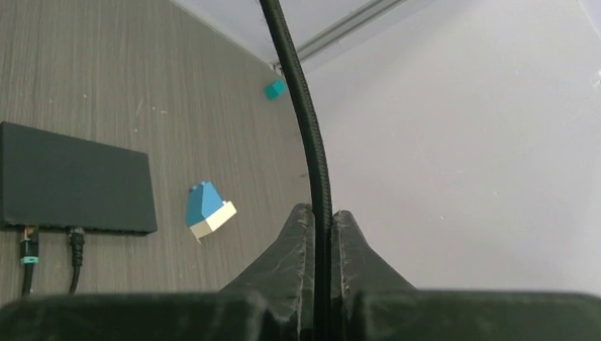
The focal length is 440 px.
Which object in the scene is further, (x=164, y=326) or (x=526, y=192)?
(x=526, y=192)

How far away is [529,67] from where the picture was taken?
738mm

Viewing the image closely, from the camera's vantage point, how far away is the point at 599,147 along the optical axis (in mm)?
645

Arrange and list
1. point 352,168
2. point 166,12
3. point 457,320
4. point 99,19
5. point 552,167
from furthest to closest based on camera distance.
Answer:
1. point 352,168
2. point 166,12
3. point 552,167
4. point 99,19
5. point 457,320

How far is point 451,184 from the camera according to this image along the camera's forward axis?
0.772m

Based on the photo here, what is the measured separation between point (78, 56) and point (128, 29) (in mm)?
115

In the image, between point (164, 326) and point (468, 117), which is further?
point (468, 117)

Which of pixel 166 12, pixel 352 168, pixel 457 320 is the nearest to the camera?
pixel 457 320

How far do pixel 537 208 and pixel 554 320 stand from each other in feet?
2.442

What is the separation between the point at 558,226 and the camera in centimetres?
65.4

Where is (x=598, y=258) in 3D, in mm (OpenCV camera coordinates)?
(442, 131, 612)

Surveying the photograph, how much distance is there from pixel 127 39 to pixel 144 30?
0.047 m

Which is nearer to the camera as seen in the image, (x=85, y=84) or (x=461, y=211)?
(x=85, y=84)

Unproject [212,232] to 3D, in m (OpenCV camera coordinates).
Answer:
(-0.122, 0.086, 0.624)

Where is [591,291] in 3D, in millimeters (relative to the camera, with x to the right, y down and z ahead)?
(427, 178, 607)

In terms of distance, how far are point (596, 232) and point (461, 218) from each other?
0.206 m

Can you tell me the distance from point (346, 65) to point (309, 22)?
4.95 inches

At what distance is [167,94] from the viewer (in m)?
0.659

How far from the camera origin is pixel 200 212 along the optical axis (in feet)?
1.905

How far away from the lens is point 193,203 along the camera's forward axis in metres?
0.599

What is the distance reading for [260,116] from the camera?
2.785 feet

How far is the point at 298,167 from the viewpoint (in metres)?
0.896

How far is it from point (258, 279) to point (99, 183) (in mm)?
444
